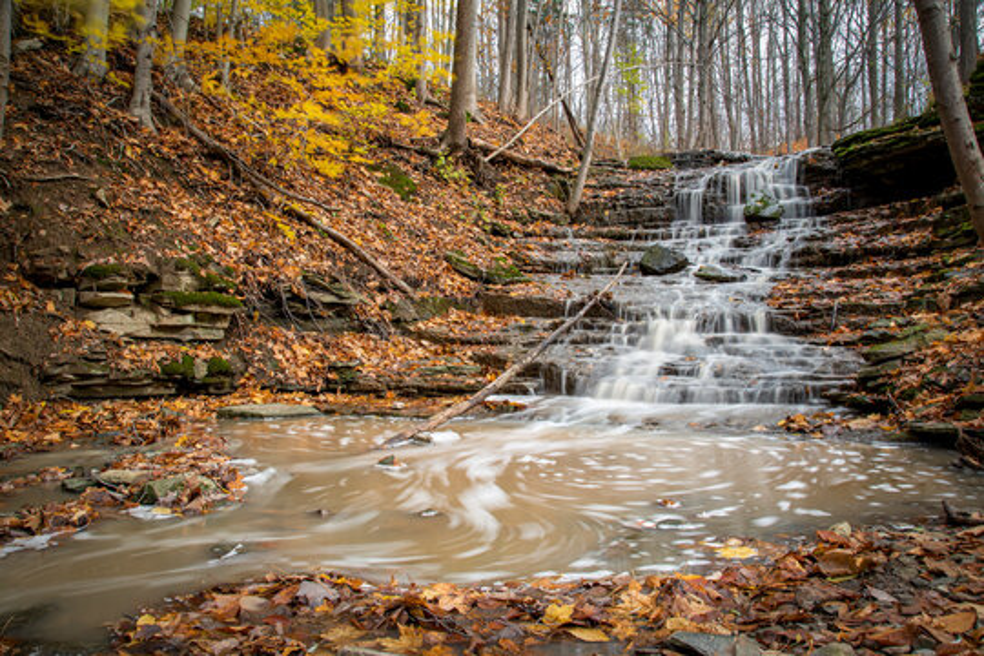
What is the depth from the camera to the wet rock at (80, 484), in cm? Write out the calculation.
Opposite edges: (60, 485), (95, 485)
Real size across the view ≈ 23.4 cm
Size in pixels = 95 − 60 = 35 px
Focal length ≈ 520 px
Distance = focal length × real size / size in pixels = 520 × 23.4 / 35 = 347.7 cm
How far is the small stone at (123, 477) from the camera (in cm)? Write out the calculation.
Opposite edges: (95, 476), (151, 476)
Real size across the view ≈ 37.8 cm
Size in pixels = 151 − 95 = 56 px
Distance = focal length × real size / size in pixels = 520 × 37.8 / 56 = 351.0 cm
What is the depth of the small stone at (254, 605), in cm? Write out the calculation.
Opposite edges: (238, 603), (270, 603)
Real size across the view ≈ 11.9 cm
Size in pixels = 270 − 238 = 32 px
Distance = focal length × real size / size in pixels = 520 × 11.9 / 32 = 193.4 cm
